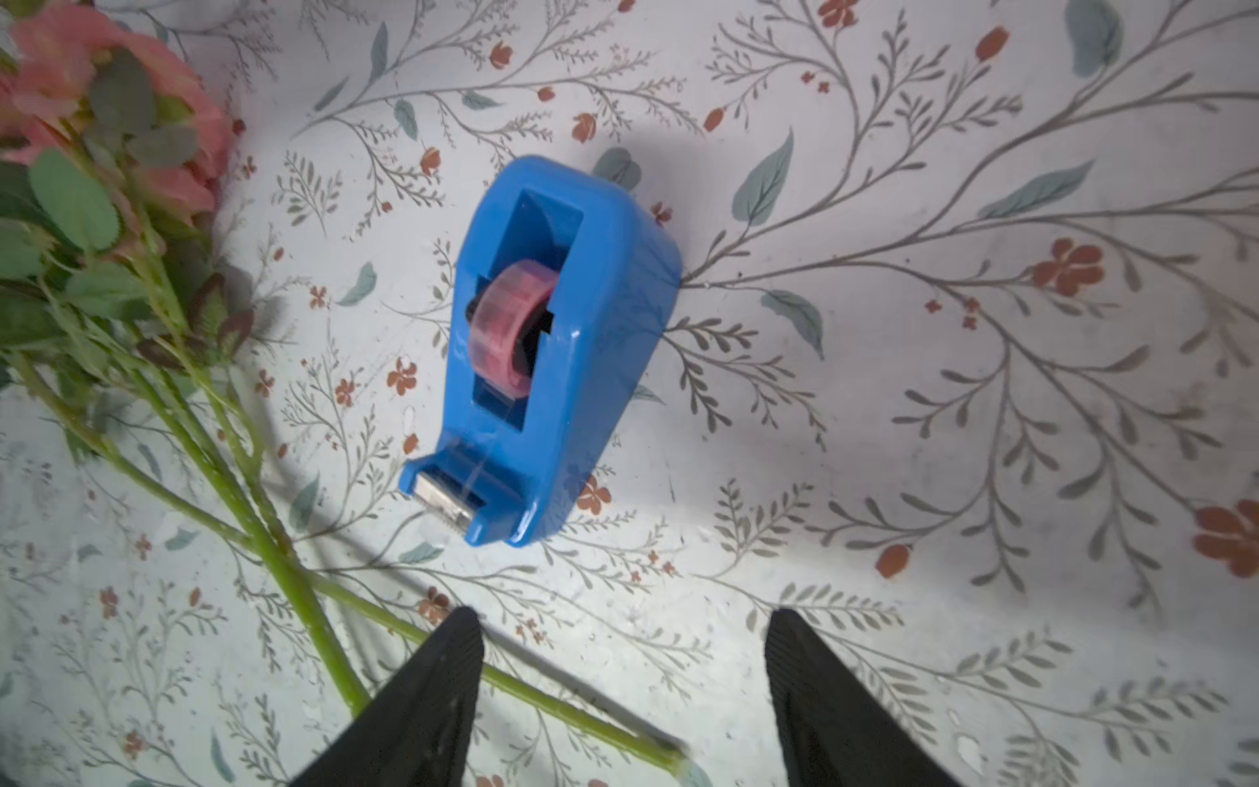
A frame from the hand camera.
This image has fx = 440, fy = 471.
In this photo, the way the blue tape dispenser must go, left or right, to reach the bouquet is left.
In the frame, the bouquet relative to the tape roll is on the left.
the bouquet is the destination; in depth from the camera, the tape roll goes farther
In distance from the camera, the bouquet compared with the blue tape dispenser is farther.
